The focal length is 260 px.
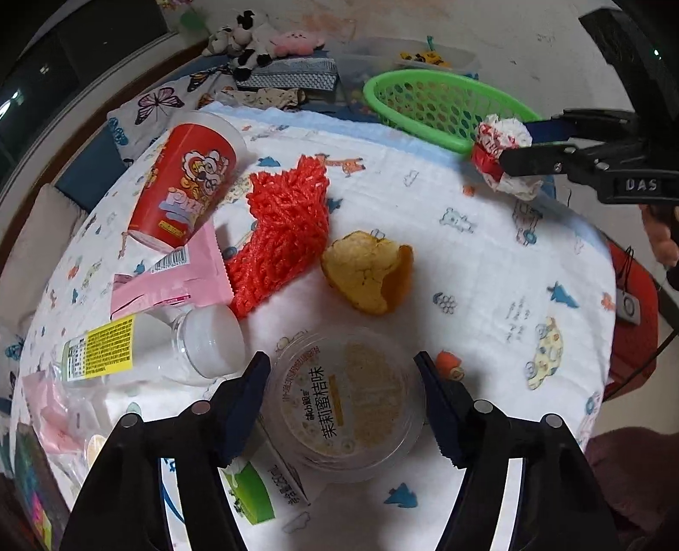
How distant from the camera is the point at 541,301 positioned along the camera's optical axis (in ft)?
0.466

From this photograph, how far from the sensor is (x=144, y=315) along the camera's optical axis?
119 mm

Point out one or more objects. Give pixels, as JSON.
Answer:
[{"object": "clear plastic lidded cup", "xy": [347, 403]}]

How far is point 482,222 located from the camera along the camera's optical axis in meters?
0.178

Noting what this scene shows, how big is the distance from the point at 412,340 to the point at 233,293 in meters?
0.118

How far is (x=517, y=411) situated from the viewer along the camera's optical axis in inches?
4.45

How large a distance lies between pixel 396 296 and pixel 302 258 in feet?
0.184

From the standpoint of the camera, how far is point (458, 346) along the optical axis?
0.139 meters

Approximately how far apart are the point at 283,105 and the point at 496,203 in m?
0.972

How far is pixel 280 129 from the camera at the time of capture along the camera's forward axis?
0.277 meters

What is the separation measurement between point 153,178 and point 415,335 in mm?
229

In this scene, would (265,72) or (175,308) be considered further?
(265,72)

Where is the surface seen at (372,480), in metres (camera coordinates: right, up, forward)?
(0.018, -0.110, 0.110)

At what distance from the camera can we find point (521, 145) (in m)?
0.126

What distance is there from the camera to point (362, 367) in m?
0.112

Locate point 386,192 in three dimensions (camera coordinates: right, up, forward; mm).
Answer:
(38, 67, 202)

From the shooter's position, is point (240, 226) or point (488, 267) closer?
point (488, 267)
